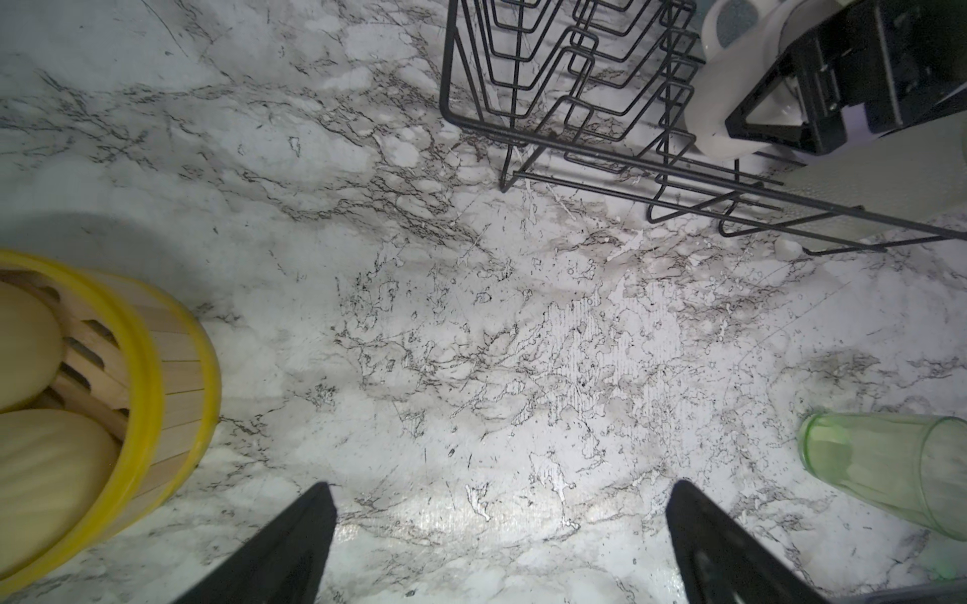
**is the gripper right of the handle near 713,47
Return a boolean.**
false

**is the gripper right of the cup near 894,460
Return a boolean.**
false

**Looking down the gripper's axis, how far ahead of the tips is the handle near 713,47?**
28.5 cm

**How far forward along the gripper's pointing direction does the cup near 894,460 sit relative to the gripper's fingertips?**
11.6 cm

